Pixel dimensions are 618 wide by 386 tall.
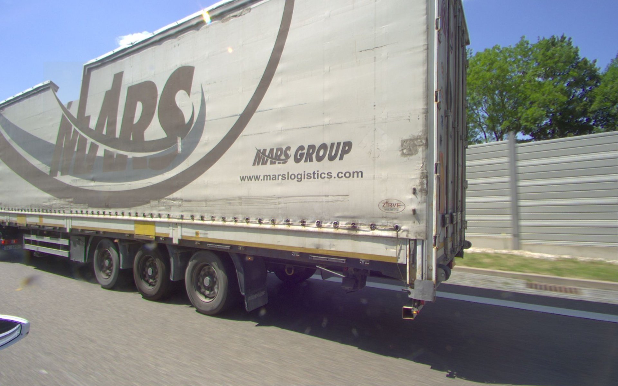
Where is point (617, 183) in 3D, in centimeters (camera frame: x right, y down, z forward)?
(689, -33, 708)

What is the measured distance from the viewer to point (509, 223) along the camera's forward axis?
27.7ft

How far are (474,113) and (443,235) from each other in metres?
1.03

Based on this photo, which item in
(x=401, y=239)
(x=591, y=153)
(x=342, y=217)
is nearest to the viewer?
(x=401, y=239)

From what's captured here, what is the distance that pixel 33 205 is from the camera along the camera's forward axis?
7144 millimetres

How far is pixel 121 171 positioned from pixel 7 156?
544cm

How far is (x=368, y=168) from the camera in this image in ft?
9.89

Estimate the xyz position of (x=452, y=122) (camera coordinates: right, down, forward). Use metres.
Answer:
(1.20, -0.62, 2.65)

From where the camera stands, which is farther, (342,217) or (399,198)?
(342,217)

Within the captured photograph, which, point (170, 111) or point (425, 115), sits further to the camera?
point (170, 111)

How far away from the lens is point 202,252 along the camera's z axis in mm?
4491

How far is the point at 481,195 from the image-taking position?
345 cm

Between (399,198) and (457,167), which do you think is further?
(399,198)

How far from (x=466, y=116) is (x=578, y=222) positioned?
7.16 m

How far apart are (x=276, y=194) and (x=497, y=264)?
5762mm

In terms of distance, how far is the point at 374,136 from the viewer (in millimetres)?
2989

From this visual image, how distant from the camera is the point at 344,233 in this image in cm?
312

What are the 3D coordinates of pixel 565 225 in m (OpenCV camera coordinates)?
(6.23, 0.63, 7.71)

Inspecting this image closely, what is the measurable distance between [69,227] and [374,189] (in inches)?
245

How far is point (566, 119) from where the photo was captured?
94.9 ft

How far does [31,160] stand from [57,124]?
1416 millimetres

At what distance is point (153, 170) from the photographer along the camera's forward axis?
4.79 m

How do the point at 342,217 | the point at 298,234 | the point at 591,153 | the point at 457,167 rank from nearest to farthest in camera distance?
the point at 457,167 < the point at 342,217 < the point at 298,234 < the point at 591,153
